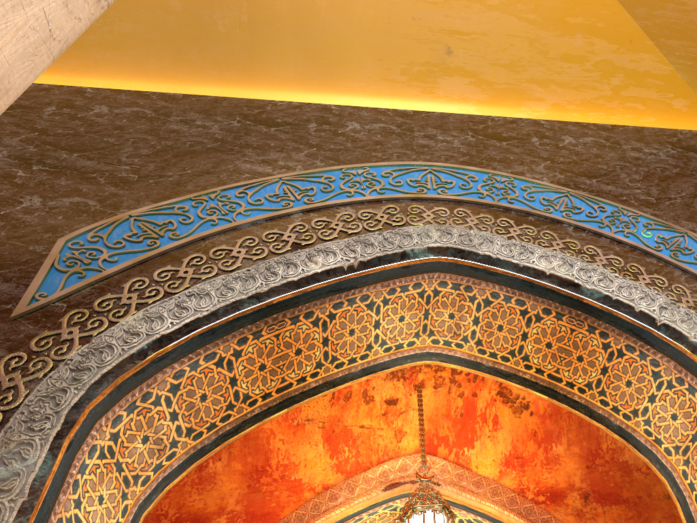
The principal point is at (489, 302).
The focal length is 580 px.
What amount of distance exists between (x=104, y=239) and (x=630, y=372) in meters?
3.59

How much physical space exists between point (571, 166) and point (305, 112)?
2.47 metres

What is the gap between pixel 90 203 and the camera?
3.93 meters

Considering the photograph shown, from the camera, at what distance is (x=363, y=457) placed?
6201 mm

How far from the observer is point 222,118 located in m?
4.99

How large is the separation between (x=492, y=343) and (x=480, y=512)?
2546 millimetres

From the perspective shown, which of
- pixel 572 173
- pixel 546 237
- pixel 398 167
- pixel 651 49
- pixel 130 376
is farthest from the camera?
pixel 651 49

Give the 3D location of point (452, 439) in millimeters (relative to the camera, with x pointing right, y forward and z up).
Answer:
(-373, 6427, -1512)

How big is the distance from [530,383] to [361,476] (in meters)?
2.45

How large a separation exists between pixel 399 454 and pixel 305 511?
3.55ft

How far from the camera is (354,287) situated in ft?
12.7

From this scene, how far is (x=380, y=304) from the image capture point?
4124 millimetres

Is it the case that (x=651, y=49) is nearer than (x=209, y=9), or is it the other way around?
(x=209, y=9)

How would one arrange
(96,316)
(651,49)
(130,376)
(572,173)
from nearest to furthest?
(130,376) → (96,316) → (572,173) → (651,49)

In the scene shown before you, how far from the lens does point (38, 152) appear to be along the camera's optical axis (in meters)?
4.26

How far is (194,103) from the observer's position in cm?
511

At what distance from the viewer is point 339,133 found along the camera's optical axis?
509cm

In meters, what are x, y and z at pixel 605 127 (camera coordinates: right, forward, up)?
(1.17, 5.97, 1.80)

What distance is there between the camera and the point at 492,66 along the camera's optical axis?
5704mm

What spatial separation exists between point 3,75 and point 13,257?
2.91 m

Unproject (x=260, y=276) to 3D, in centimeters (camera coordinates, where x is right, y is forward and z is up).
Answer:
(-138, 349, 16)

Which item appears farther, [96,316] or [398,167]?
[398,167]

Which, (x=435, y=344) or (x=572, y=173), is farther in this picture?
(x=572, y=173)
